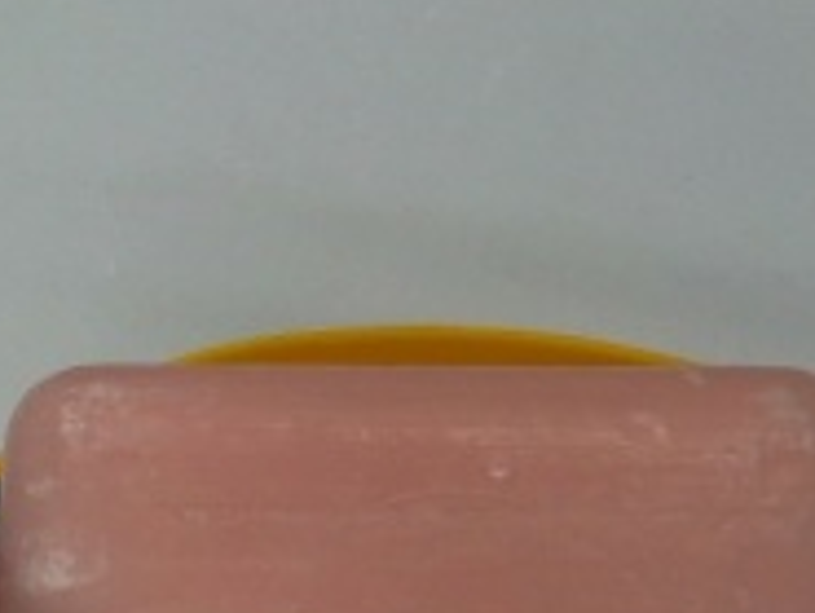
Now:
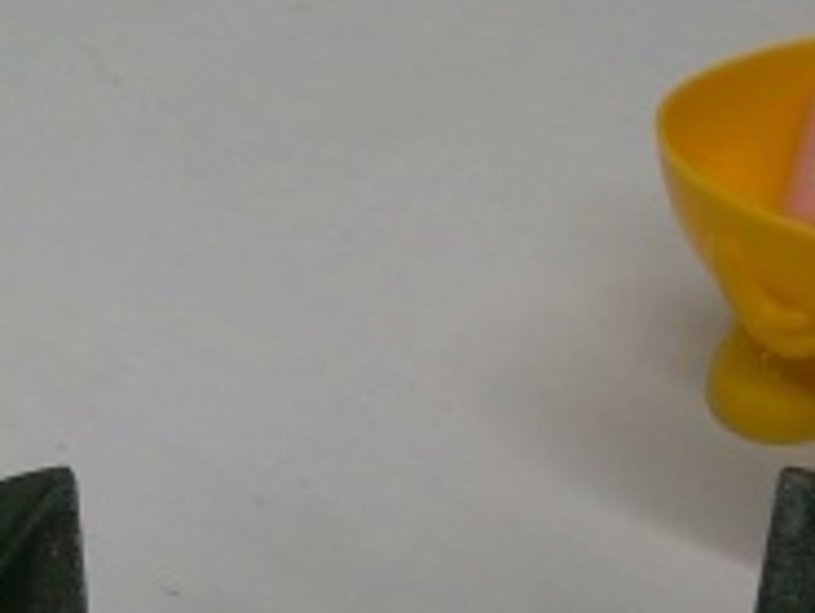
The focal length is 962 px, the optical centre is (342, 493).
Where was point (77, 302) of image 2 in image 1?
out of view
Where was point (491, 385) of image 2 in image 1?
out of view
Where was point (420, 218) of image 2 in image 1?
out of view
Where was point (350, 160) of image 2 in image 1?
out of view
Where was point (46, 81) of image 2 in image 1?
out of view
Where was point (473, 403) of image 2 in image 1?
out of view
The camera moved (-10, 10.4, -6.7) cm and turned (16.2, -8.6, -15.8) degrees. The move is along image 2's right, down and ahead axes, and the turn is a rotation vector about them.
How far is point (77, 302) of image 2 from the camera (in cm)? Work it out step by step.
Match in image 1: out of view, so can't triangulate
Depth ≈ 25.6 cm
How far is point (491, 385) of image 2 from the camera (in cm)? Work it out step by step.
Match in image 1: out of view, so can't triangulate
Depth ≈ 21.7 cm
